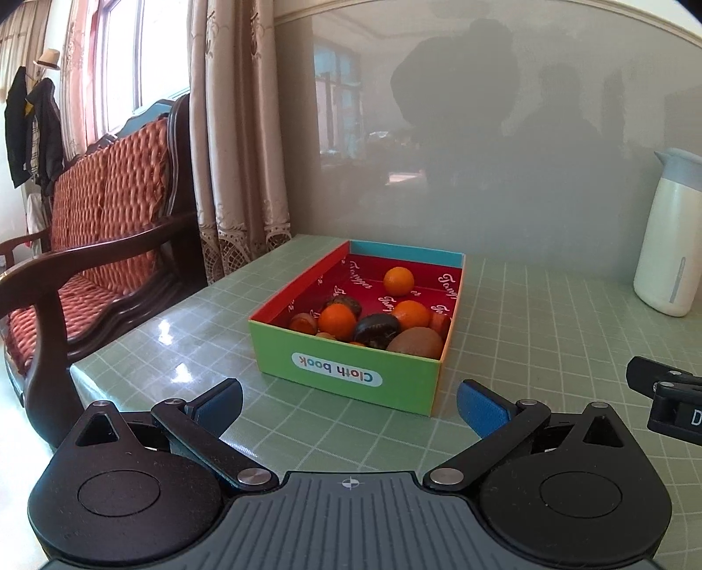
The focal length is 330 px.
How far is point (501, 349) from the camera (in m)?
0.325
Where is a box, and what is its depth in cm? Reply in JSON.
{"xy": [395, 380], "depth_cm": 24.1}
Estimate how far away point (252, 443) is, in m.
0.226
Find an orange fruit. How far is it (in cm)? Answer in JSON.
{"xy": [398, 282], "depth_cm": 41.7}
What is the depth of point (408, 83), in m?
0.520
